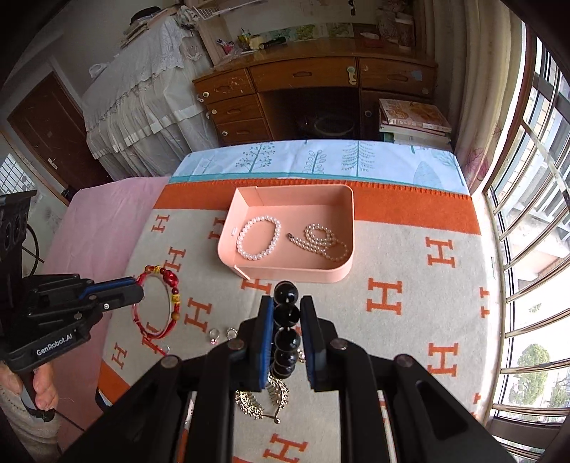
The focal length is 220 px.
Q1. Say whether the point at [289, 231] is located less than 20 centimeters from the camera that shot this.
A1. No.

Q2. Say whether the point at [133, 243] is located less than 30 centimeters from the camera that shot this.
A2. No.

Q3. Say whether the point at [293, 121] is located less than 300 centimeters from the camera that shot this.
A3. Yes.

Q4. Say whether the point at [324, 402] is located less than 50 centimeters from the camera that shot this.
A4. Yes.

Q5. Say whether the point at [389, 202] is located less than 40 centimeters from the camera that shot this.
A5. Yes.

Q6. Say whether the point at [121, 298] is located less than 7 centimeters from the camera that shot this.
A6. No.

